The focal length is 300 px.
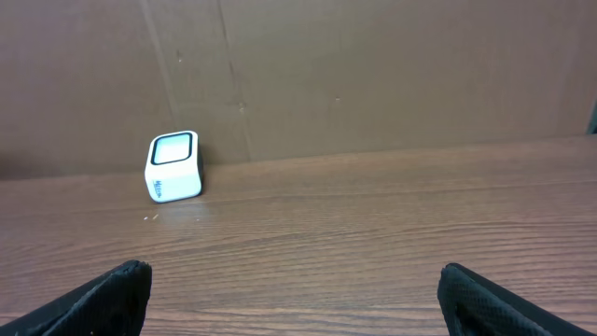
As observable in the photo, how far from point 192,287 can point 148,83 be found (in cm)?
43.8

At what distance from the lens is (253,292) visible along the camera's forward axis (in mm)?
326

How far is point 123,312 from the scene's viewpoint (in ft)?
0.270

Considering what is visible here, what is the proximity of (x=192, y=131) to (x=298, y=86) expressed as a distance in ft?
0.733

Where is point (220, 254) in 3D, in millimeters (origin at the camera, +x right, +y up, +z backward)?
(-97, -113, -390)

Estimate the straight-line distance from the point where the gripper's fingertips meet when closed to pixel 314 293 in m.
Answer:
0.241

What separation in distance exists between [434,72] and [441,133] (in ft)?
0.394

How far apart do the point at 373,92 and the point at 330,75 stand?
0.288 feet

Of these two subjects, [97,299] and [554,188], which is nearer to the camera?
[97,299]

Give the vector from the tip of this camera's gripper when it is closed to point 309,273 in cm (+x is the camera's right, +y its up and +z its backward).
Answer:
(1.5, -8.5, -24.6)

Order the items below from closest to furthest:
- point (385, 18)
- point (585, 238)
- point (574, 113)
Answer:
point (585, 238) < point (385, 18) < point (574, 113)

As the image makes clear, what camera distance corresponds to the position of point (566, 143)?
0.549 metres

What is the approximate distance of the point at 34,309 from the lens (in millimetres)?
343

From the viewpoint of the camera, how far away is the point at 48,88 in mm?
632

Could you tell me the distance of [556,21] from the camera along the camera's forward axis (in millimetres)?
493

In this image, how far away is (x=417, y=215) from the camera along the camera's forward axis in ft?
1.355

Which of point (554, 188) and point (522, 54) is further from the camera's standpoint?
point (522, 54)

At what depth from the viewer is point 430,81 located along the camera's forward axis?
55.1 cm

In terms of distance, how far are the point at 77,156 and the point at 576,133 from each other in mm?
1050

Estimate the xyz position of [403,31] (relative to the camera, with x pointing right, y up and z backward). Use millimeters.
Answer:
(186, 234, -519)

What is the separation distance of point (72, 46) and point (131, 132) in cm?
19.3

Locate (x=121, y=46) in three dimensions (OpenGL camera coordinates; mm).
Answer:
(-334, 232, -576)

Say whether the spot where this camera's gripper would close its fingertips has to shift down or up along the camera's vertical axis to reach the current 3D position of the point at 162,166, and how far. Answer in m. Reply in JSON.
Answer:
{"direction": "up", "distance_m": 0.035}

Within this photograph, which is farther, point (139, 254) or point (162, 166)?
point (162, 166)

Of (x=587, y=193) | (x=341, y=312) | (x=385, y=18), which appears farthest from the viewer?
(x=385, y=18)

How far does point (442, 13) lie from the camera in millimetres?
502

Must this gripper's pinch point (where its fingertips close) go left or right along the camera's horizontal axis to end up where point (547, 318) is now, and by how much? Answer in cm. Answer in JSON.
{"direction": "right", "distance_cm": 5.1}
